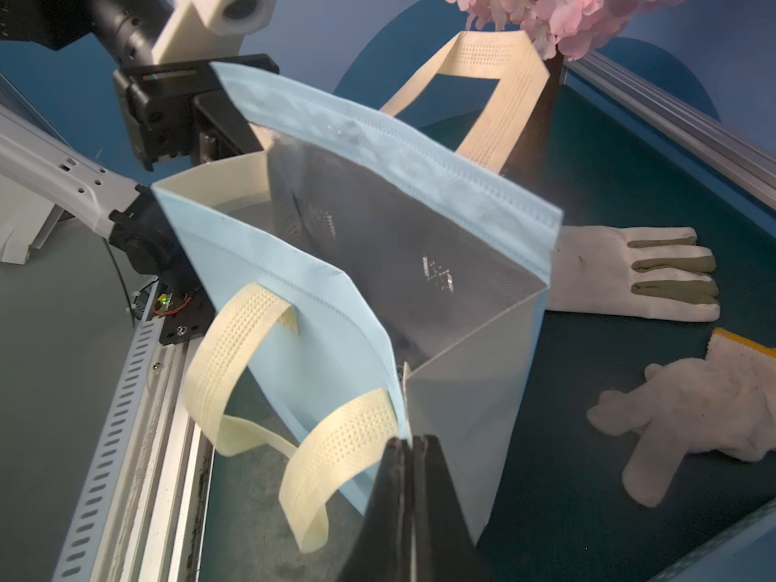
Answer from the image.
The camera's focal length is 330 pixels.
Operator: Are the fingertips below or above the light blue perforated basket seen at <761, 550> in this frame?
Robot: Above.
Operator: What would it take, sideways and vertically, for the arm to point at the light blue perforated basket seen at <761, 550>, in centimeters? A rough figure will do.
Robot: Right by 23 centimeters; down by 16 centimeters.
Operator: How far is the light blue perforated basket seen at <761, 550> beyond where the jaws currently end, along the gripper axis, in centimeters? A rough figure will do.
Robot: Approximately 5 centimeters.
